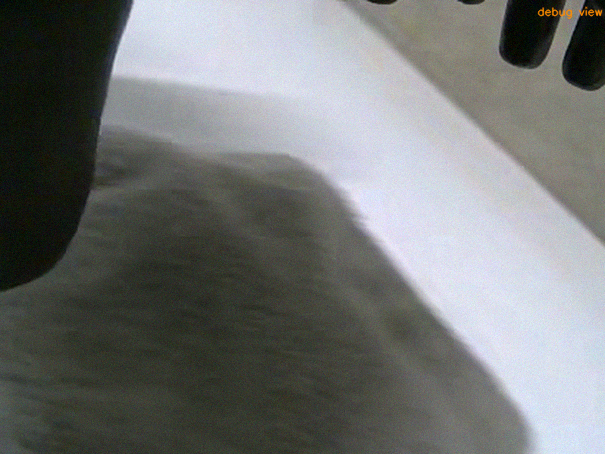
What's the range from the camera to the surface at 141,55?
About 43.8 cm
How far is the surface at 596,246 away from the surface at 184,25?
About 48.8 cm
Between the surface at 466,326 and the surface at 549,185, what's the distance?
About 38.6 cm
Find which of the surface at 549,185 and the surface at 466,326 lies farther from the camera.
The surface at 549,185
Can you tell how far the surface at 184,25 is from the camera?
About 51.7 cm
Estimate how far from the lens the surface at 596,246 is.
About 62.1 cm
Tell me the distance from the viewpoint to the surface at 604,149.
About 63.4 cm
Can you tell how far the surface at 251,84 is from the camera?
About 49.3 cm
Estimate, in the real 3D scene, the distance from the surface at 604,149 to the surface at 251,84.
About 41.5 cm
